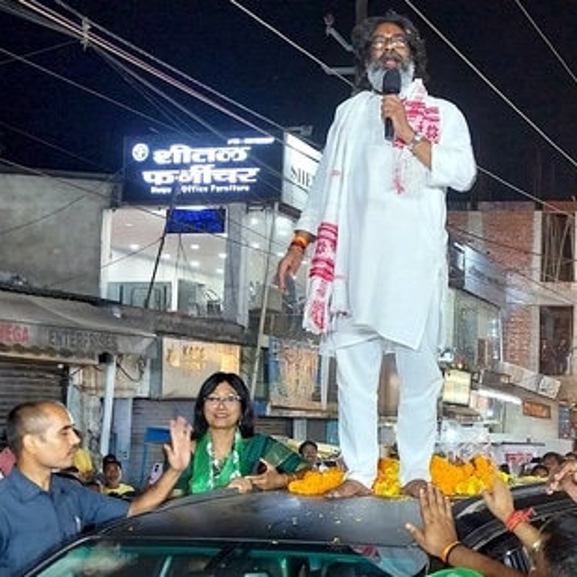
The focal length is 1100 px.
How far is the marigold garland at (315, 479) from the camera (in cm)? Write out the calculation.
Edge pixels: (287, 486), (344, 478)
Actual size ≈ 23.7 cm
Size in pixels = √((344 - 287)² + (486 - 478)²) = 58 px
Distance = focal length × actual size / size in pixels = 1100 × 23.7 / 58 = 449.5 cm
